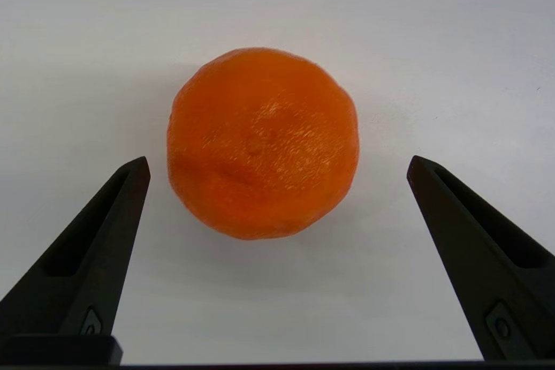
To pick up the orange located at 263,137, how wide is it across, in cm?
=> 6.4
